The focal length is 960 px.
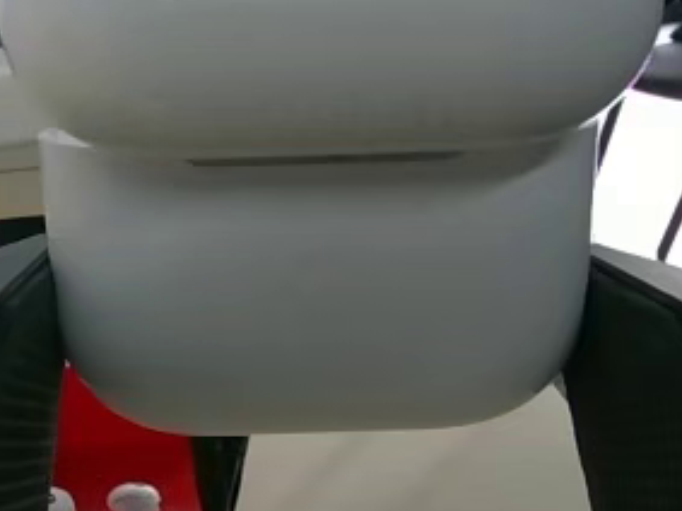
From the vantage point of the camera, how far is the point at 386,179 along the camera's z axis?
3.22 inches

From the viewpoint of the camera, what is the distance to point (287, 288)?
8.4cm

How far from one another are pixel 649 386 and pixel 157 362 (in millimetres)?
42

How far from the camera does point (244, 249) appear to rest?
82mm

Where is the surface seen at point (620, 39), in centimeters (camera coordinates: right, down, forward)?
(2.2, -1.7, 7.6)

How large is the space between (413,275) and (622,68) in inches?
0.94

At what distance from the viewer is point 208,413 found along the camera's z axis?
8.9 centimetres

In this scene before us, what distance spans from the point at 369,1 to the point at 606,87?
2.1 cm

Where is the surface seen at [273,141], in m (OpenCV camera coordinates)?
(-0.006, -0.009, 0.077)

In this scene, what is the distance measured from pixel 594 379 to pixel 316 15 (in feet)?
0.145

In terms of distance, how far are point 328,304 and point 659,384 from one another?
28mm

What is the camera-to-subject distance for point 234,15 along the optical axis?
71mm

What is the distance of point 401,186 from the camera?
8.2cm

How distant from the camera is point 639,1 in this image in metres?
0.076

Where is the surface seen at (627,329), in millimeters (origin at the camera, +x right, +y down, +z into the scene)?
(25, 6, 85)

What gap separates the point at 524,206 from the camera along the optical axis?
0.082 m

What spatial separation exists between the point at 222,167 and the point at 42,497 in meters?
0.034

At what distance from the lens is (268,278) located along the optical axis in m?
0.083
